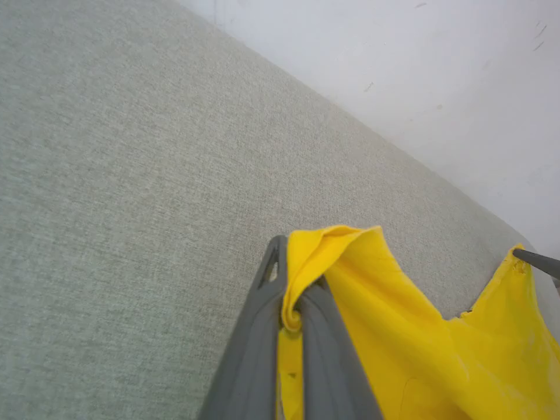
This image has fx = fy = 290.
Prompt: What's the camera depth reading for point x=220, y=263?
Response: 6.5 inches

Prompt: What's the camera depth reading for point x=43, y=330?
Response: 4.7 inches

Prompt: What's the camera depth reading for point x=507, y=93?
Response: 17.2 inches

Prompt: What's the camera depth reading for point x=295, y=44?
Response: 16.7 inches

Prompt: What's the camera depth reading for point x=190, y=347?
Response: 5.6 inches

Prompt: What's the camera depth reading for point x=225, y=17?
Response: 16.2 inches

